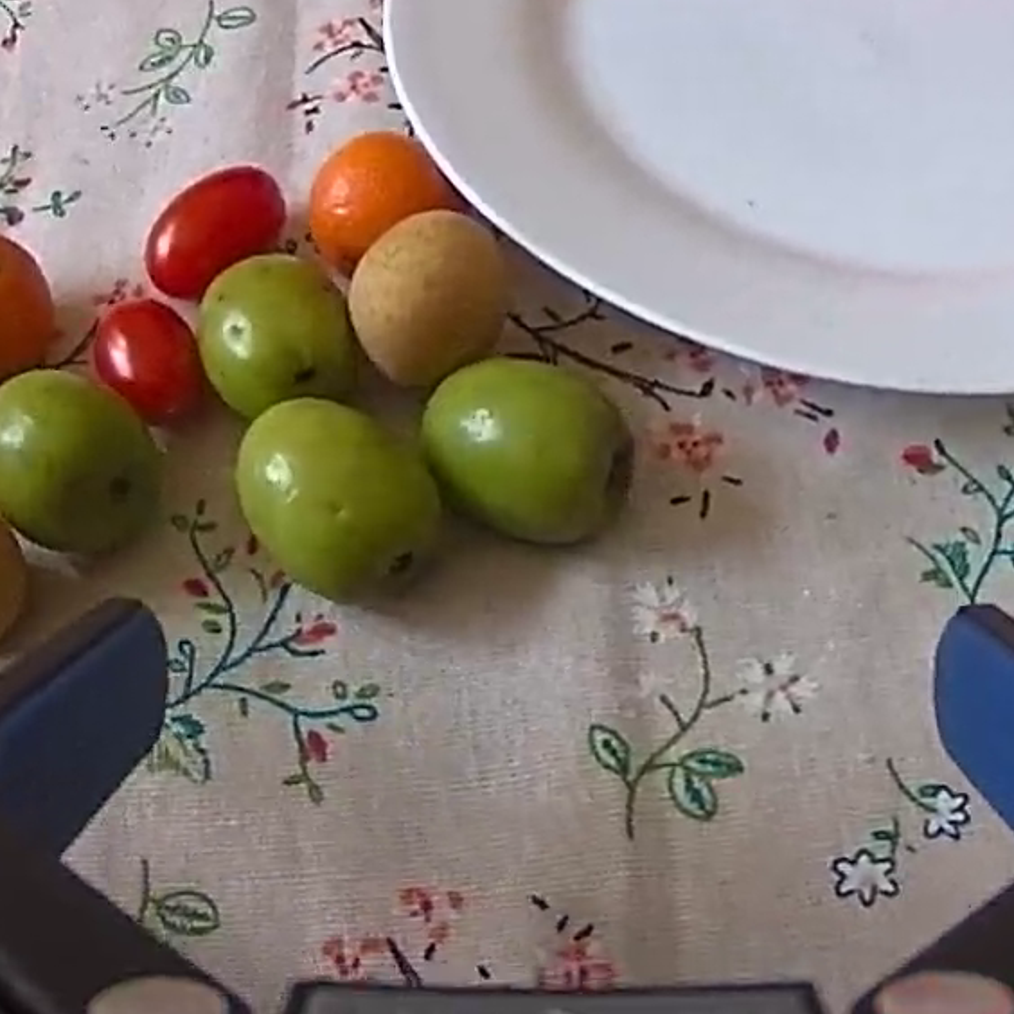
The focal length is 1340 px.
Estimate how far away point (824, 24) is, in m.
0.290
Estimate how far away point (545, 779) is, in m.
0.189
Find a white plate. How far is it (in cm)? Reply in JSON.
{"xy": [862, 88], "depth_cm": 27.5}
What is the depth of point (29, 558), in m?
0.218
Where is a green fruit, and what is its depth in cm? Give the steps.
Location: (533, 455)
Endpoints: (421, 423), (632, 476)
Span in the image = √((632 - 421)² + (476 - 423)²) = 218 px
Real span ≈ 3.4 cm
Distance = focal length × real span / span in the image = 1340 × 3.4 / 218 = 20.9 cm
